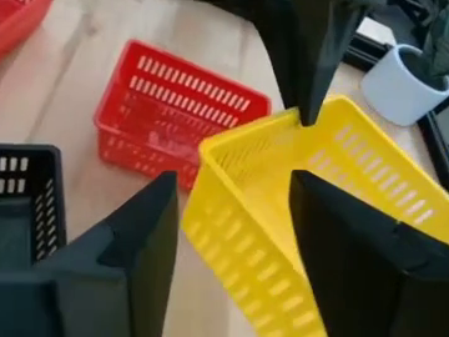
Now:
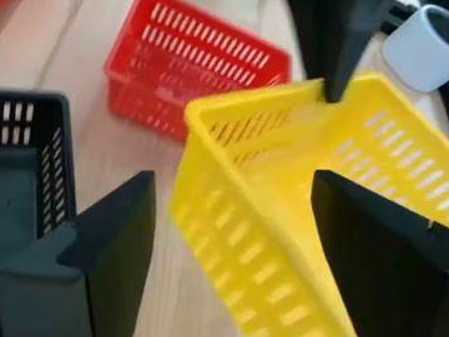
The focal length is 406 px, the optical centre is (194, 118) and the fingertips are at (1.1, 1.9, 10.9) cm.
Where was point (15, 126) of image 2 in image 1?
[10, 178]
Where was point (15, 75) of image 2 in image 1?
[9, 130]
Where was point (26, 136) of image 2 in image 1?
[21, 186]
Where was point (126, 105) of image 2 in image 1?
[115, 153]
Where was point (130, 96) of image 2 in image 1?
[119, 145]
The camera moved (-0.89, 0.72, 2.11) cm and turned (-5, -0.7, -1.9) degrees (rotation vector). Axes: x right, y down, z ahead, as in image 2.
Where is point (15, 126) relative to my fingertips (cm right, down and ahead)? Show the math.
Match in image 1: (10, 178)
Lens distortion: small
Without the rotation = (10, 178) rotated by (5, 0.7, 1.9) degrees = (16, 136)
Shift in y = 136 - 126 = 10 px
Pixels from centre = 136 - 118 = 18 px
Depth = (focal length * move down - pixels from centre * move ahead) / shift = (406 * 0.72 - 18 * 2.11) / 10 = (292.32 - 37.98) / 10 = 254.34 / 10 = 25.4 cm
Right of the camera = (x - centre x) * depth / focal length = (15 - 194) * 25.4 / 406 = -11.2 cm
Down from the camera = (y - centre y) * depth / focal length = (126 - 118) * 25.4 / 406 = 0.5 cm
Offset = (right, down, depth) - fingertips = (-11.2, 0.5, 25.4) - (1.1, 1.9, 10.9) = (-12.3, -1.4, 14.5) cm
Would closing now pinch that exact spot? no
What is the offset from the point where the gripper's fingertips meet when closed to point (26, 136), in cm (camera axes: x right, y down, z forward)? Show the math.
Match in image 1: (21, 186)
Lens distortion: small
Without the rotation = (21, 186) rotated by (5, 0.7, 1.9) degrees = (27, 144)
Shift in y = 144 - 136 = 8 px, too small to triangulate
Estimated depth ≈ 27.2 cm
Right of the camera = (x - centre x) * depth / focal length = (26 - 194) * 27.2 / 406 = -11.3 cm
Down from the camera = (y - centre y) * depth / focal length = (136 - 118) * 27.2 / 406 = 1.2 cm
Offset = (right, down, depth) - fingertips = (-11.3, 1.2, 27.2) - (1.1, 1.9, 10.9) = (-12.4, -0.7, 16.3) cm
Would closing now pinch that exact spot? no
